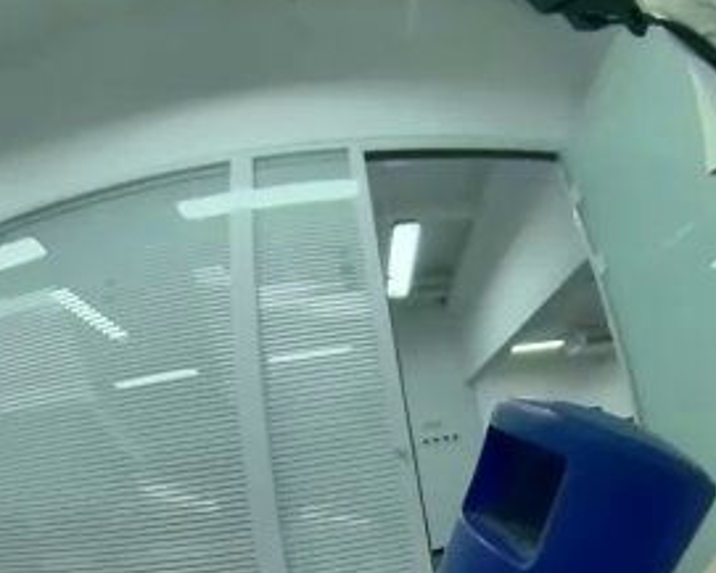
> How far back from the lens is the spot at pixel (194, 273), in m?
1.49
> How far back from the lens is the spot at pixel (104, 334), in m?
1.39
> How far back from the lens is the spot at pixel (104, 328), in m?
1.40
